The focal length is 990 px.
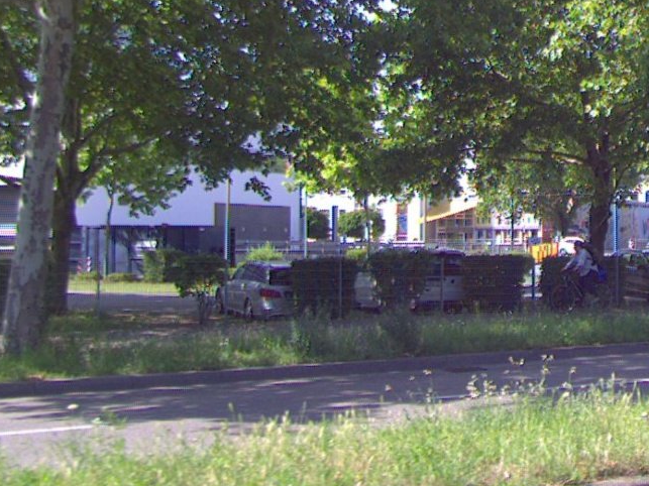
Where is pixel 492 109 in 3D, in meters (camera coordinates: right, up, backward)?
(5.11, 3.92, -29.98)

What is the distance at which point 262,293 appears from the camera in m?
23.7

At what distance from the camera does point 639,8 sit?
18611mm

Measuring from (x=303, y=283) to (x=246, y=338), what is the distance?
8410 millimetres

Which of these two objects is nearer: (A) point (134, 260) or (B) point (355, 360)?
(B) point (355, 360)

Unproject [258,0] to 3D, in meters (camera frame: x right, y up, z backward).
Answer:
(-1.09, 4.11, -18.06)

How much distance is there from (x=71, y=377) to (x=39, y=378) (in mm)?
315

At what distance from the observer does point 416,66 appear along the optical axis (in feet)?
86.8

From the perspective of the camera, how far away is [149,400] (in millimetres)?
10340

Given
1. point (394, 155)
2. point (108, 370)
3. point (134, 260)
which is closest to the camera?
point (108, 370)

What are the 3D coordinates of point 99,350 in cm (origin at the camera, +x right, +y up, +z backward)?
(-266, -126, -1304)

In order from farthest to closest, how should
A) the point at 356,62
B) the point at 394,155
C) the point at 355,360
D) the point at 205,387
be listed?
the point at 394,155
the point at 356,62
the point at 355,360
the point at 205,387

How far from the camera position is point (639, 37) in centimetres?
1845

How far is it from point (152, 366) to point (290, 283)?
10856 millimetres

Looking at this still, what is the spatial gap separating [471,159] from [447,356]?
52.4 feet

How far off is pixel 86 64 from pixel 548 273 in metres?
11.7

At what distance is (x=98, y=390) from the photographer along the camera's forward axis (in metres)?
11.5

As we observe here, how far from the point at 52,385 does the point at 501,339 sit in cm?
578

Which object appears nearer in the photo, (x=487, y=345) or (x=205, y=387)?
(x=205, y=387)

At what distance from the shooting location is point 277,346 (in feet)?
43.8

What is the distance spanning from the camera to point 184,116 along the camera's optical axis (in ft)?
72.0

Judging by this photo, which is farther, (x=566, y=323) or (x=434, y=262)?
(x=434, y=262)

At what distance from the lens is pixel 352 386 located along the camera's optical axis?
10.5m
